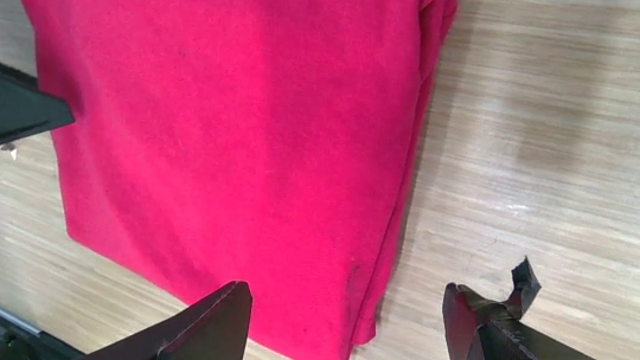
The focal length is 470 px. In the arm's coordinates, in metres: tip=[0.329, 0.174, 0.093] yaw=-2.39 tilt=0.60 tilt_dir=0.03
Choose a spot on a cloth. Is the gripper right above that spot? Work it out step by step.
Cloth: pixel (245, 89)
Going straight down, the gripper lands at: (428, 203)
Offset right in the picture: about -0.077 m
Offset up in the picture: about 0.048 m
Picture right, in the arm's axes = (cos(yaw), sin(yaw)) = (cos(-2.39), sin(-2.39)) = (-0.731, -0.683)
Picture up, in the arm's axes = (-sin(yaw), cos(yaw)) = (0.683, -0.731)
Move = offset right * picture right + offset up * picture up = -0.077 * (-0.731, -0.683) + 0.048 * (0.683, -0.731) = (0.089, 0.018) m
Target = tip + move = (0.329, 0.174) + (0.089, 0.018) = (0.418, 0.192) m
Distance to move = sqrt(0.089^2 + 0.018^2) = 0.091 m
Lined up (within 0.02 m)? 0.091 >= 0.02, so no
